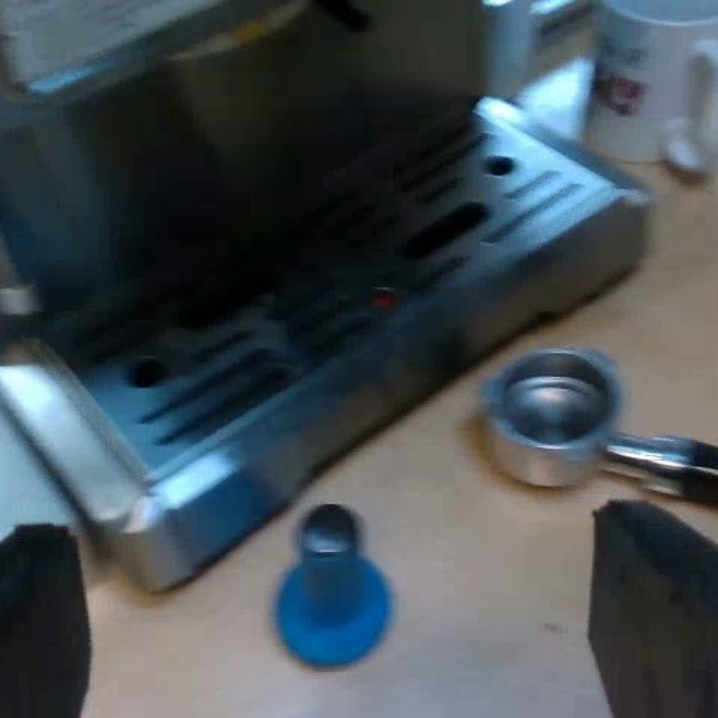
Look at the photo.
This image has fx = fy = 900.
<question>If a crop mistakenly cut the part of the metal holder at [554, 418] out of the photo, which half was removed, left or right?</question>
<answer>right</answer>
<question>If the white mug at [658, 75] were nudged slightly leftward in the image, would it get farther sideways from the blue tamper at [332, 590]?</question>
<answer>no</answer>
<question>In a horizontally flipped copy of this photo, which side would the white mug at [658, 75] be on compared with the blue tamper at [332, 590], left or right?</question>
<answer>left</answer>
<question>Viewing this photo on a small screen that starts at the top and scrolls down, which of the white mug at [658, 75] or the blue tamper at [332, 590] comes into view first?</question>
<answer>the white mug</answer>
